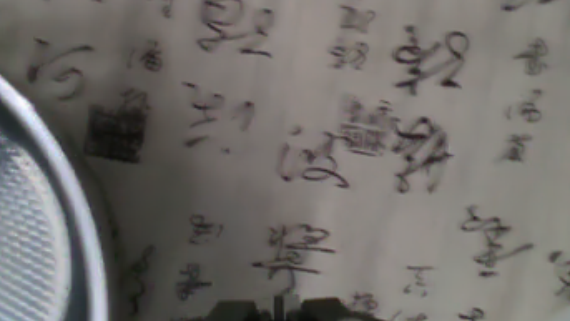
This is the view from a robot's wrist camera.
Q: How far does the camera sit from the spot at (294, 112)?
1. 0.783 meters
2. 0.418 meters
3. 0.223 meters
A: 2.
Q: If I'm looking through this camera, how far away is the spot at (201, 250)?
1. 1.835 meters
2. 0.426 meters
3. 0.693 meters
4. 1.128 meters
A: 2.
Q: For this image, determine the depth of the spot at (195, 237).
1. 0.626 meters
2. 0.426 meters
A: 2.
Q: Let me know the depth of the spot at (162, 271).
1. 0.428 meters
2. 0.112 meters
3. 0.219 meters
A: 1.
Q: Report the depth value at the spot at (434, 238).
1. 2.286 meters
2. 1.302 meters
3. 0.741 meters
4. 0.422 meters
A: 4.
